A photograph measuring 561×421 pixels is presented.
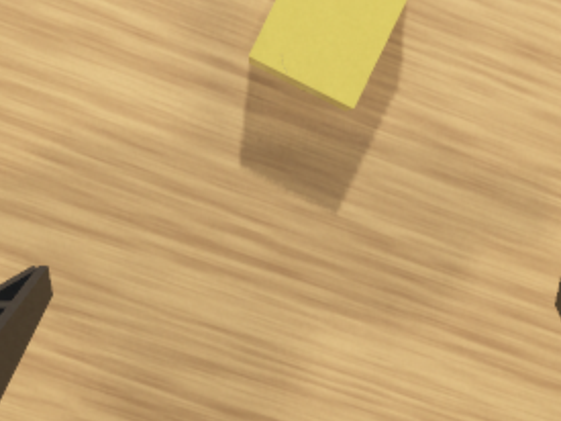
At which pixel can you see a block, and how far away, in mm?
(333, 13), 190 mm

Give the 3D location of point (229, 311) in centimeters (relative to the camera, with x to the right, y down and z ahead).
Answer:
(-1.5, 3.1, 21.7)

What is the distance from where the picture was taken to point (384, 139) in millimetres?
213

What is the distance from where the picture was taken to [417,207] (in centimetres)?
21.6

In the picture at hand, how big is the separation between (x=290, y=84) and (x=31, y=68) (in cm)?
7.7

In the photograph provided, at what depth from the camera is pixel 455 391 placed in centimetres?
22.2

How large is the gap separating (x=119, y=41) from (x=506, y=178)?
4.99 inches

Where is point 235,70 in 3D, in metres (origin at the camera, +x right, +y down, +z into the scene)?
(-0.014, -0.043, 0.210)

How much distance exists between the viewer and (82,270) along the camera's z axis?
21.5cm

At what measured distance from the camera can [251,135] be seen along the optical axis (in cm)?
21.2

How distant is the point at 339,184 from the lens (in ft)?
0.70

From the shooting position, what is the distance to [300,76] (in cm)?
19.2

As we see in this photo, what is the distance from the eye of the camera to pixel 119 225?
0.701 ft
